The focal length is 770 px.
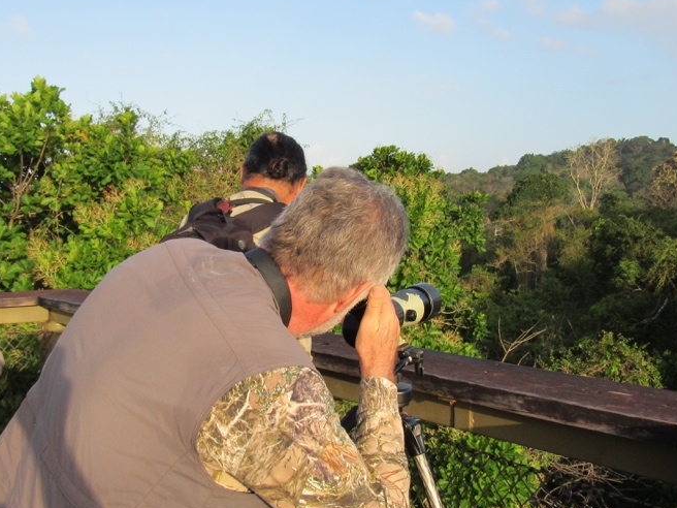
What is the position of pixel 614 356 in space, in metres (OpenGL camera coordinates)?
(6.12, -2.29, -17.39)

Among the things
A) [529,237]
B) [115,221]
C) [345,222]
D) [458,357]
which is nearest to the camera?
[345,222]

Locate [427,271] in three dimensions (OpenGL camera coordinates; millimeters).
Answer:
(996, -193, -8707)

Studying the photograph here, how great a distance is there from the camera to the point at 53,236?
6972 millimetres

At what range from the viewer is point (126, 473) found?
112 centimetres

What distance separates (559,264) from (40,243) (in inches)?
1118

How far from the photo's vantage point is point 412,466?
2579 mm

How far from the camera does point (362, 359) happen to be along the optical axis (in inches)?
54.7

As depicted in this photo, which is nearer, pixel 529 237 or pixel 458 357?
pixel 458 357

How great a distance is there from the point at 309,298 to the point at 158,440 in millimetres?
329

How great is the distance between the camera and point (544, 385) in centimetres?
168

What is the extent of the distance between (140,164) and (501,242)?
33.0 m

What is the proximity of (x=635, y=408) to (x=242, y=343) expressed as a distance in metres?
0.81

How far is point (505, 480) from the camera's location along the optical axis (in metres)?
2.69

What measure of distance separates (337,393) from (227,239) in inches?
27.9

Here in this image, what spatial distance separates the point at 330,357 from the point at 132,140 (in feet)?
18.0

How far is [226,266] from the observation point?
3.93ft

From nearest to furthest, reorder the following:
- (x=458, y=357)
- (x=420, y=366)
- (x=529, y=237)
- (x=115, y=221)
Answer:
(x=420, y=366) < (x=458, y=357) < (x=115, y=221) < (x=529, y=237)

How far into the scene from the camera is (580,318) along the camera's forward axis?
26.3 metres

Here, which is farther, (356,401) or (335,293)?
(356,401)

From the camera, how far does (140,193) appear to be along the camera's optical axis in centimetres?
662

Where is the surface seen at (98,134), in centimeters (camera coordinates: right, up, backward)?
(-218, 108, -698)

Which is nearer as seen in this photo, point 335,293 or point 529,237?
point 335,293
